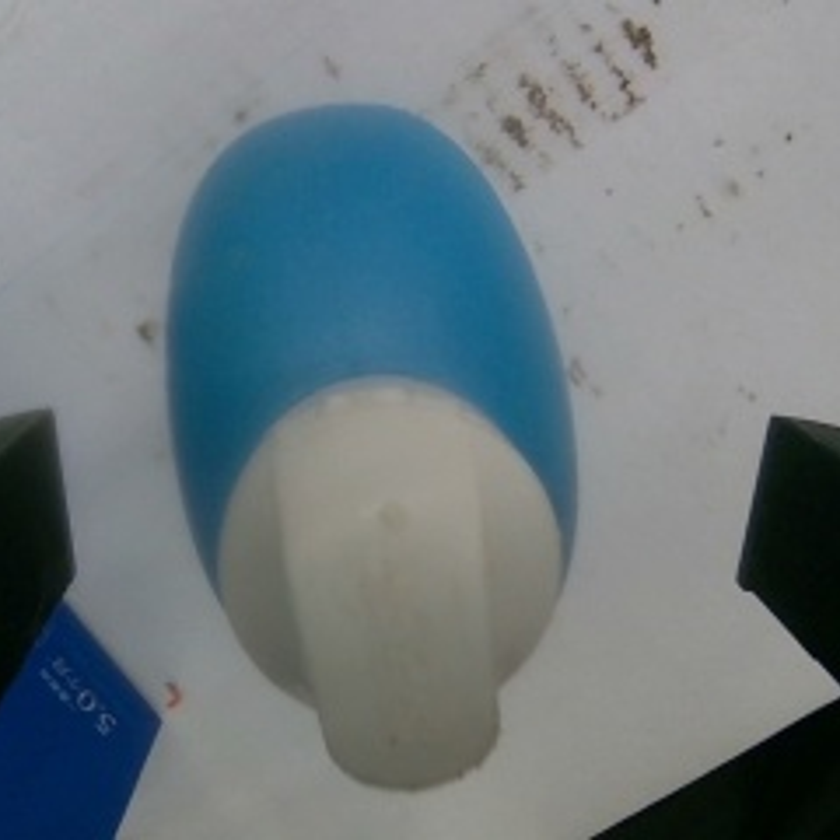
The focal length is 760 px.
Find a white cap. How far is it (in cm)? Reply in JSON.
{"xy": [393, 533], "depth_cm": 6.3}
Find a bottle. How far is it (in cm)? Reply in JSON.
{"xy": [372, 411], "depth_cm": 7.0}
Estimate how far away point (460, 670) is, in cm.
6.2
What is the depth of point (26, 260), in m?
0.251
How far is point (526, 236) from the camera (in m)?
0.245
